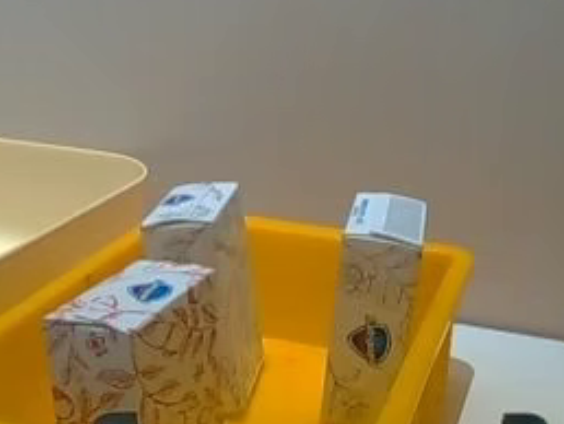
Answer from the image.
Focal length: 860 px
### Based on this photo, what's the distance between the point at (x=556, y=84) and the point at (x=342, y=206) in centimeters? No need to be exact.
15

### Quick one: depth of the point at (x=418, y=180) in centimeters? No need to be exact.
52

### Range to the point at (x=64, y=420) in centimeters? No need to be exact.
30

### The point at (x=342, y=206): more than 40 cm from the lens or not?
Yep.

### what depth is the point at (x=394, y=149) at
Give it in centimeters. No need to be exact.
52

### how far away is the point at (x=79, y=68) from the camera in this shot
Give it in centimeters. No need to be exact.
58

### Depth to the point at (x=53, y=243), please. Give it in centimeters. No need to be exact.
44

